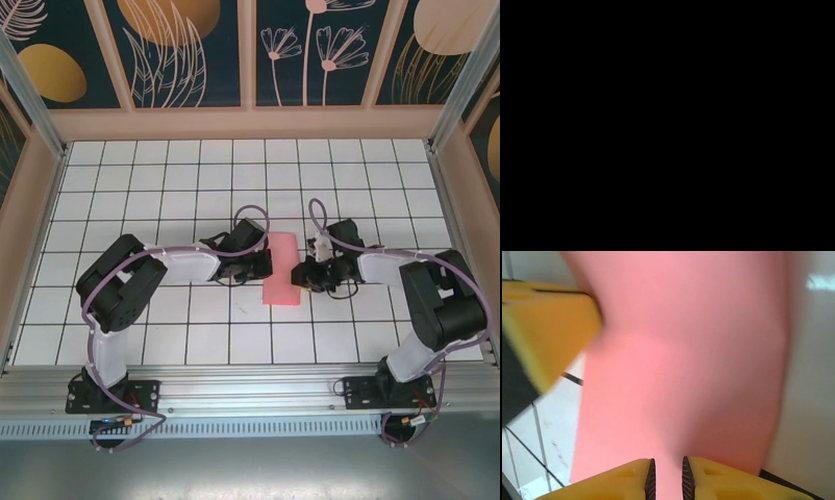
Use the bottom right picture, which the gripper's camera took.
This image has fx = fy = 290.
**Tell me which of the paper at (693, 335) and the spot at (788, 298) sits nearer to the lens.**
spot at (788, 298)

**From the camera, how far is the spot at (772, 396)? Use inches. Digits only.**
3.0

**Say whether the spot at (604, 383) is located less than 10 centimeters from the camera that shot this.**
no

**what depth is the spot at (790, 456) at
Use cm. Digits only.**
7.9

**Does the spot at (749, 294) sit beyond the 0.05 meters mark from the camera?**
yes

